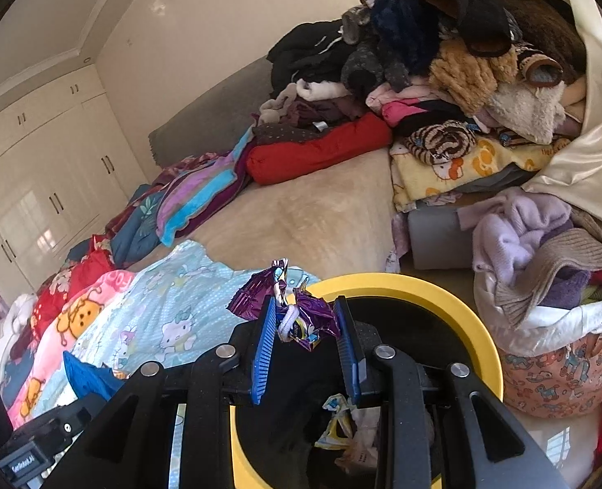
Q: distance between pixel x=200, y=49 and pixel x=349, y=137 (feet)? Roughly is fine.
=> 6
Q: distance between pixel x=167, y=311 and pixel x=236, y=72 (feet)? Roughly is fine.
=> 6
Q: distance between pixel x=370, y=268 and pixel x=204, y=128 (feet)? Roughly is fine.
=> 6
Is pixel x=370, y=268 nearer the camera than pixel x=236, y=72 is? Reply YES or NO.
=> YES.
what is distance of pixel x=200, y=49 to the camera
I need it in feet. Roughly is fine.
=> 5
